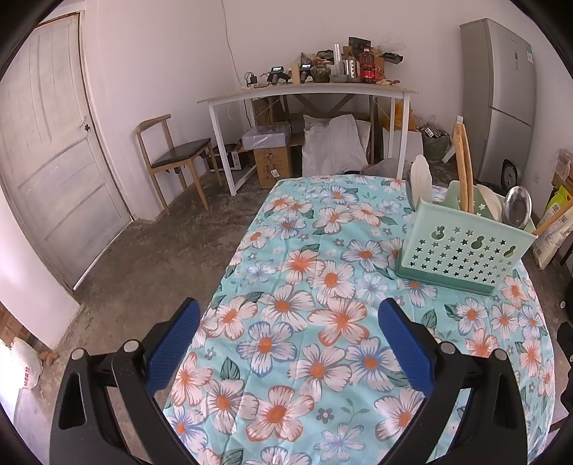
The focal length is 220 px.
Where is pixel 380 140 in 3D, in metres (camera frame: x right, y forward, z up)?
(0.792, 1.596, 0.846)

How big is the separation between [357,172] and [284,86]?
0.838 meters

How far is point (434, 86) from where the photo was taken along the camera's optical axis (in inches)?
53.73

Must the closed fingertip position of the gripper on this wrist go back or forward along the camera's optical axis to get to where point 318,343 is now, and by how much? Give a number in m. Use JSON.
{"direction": "forward", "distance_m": 0.098}

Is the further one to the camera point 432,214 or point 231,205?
point 231,205

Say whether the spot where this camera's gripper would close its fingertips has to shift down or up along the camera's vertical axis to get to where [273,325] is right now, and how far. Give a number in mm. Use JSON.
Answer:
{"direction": "down", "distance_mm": 66}

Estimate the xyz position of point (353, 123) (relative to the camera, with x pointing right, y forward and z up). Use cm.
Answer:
(49.5, 140.3, 86.6)

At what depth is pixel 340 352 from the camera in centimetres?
21.8

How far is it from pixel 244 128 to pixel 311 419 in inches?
100.51

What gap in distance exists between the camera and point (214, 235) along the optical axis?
1.209 meters

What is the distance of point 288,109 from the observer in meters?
1.991

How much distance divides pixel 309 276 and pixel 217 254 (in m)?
0.890

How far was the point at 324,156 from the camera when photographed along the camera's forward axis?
1508 mm

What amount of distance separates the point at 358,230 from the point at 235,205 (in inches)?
47.29

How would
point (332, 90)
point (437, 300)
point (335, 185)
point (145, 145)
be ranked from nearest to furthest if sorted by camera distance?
point (437, 300) → point (335, 185) → point (332, 90) → point (145, 145)

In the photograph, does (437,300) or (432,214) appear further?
(437,300)

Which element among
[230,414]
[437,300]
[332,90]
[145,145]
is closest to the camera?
[230,414]

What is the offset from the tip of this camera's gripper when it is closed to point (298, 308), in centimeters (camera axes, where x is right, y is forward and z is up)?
(1.5, 12.9, -4.7)

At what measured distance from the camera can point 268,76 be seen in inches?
49.87

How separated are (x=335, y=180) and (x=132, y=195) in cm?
153.7

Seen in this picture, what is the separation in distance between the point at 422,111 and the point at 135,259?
8.892 ft

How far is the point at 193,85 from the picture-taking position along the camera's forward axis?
58.21 inches

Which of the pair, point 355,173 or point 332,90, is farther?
point 355,173

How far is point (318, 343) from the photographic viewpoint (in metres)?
0.229

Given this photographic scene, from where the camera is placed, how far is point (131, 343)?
0.062m

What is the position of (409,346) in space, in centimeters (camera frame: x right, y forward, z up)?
(5.0, 7.1, -4.3)

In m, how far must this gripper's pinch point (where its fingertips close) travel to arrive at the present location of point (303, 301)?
0.143
